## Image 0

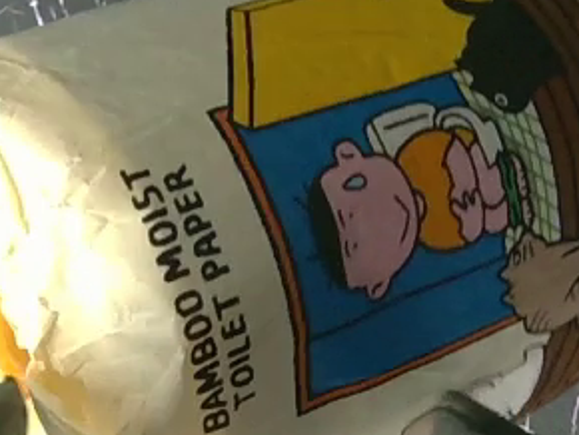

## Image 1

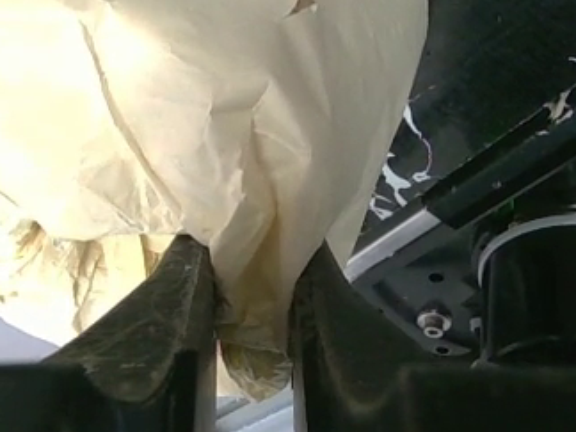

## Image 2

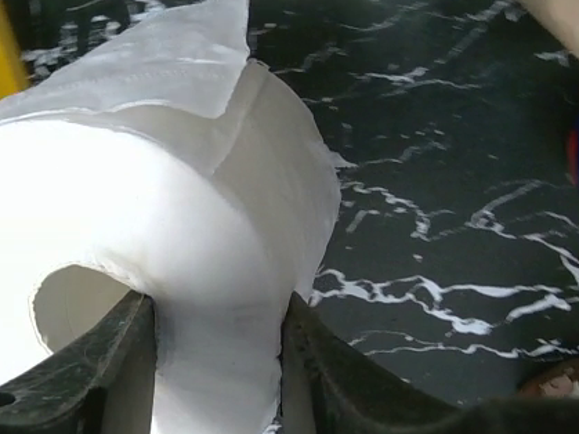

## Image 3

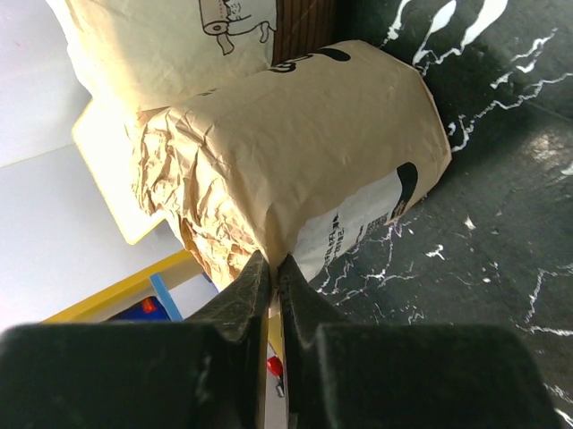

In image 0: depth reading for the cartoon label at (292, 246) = 12.3 centimeters
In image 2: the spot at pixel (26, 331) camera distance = 13.6 centimeters
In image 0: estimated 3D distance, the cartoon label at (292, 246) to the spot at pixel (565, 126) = 5.9 centimeters
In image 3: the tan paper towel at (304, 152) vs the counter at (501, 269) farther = The counter
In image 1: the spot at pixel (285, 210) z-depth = 11.5 centimeters
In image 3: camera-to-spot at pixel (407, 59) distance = 17.0 centimeters
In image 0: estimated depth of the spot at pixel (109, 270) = 11.6 centimeters
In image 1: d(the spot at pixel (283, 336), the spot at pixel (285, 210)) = 2.4 centimeters
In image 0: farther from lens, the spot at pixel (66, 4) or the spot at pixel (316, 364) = The spot at pixel (66, 4)
